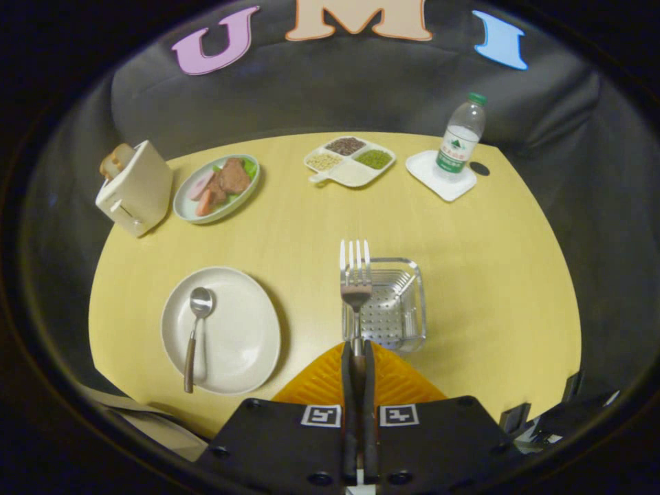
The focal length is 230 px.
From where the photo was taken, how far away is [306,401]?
2.84 inches

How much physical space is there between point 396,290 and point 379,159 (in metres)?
0.327

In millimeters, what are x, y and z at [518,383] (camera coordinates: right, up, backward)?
(298, -258, -197)

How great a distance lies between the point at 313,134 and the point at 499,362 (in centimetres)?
72.7

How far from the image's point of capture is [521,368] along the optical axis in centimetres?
21.3

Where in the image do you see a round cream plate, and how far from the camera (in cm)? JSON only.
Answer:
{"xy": [239, 344], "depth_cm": 28.1}

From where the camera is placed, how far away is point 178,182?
0.512 meters

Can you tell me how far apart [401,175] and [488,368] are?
0.443 m

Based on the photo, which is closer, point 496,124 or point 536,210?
point 536,210

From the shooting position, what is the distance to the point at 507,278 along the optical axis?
300 mm

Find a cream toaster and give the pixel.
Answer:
(136, 189)

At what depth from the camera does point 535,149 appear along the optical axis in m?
0.416

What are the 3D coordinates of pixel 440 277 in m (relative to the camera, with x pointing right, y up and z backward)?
(0.171, -0.053, -0.318)

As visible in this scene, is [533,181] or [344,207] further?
[533,181]

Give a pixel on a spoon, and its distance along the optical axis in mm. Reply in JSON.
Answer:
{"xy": [196, 330], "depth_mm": 290}

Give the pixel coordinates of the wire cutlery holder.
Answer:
(397,306)

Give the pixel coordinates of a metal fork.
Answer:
[355,275]

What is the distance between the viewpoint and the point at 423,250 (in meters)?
0.344

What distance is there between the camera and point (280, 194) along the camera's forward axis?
435mm

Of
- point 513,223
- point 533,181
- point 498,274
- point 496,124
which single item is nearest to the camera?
point 498,274

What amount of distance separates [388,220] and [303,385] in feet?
1.119

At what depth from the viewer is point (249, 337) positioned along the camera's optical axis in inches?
11.22

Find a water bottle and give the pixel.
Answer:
(463, 137)
